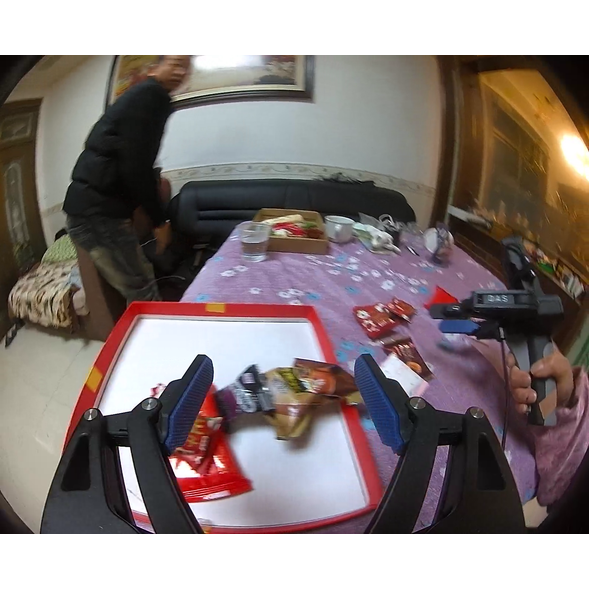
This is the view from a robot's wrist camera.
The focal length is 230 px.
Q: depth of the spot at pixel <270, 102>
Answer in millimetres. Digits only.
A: 1273
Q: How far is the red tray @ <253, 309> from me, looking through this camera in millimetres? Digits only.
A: 306
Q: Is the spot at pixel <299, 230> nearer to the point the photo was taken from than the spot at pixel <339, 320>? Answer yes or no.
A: No.
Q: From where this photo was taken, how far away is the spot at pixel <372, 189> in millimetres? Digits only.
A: 1538
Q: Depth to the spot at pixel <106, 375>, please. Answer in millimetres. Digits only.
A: 186
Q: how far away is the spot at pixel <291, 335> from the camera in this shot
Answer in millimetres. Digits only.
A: 296
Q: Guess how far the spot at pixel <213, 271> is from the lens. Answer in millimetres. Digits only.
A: 428
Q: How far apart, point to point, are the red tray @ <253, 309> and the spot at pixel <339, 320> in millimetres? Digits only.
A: 129
